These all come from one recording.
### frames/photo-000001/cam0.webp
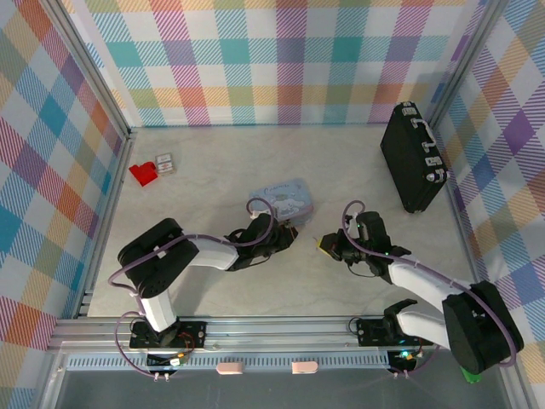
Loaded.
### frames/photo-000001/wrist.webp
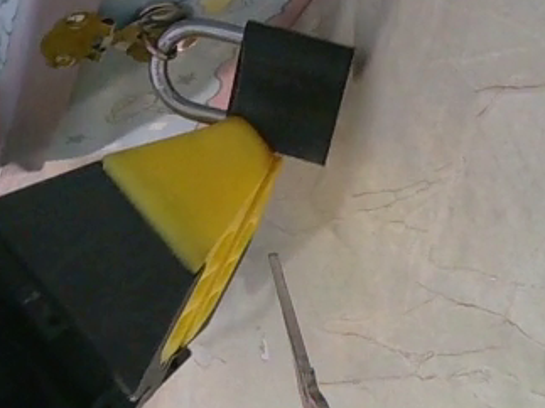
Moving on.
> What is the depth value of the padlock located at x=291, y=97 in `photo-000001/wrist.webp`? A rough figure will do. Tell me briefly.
Roughly 17 centimeters.
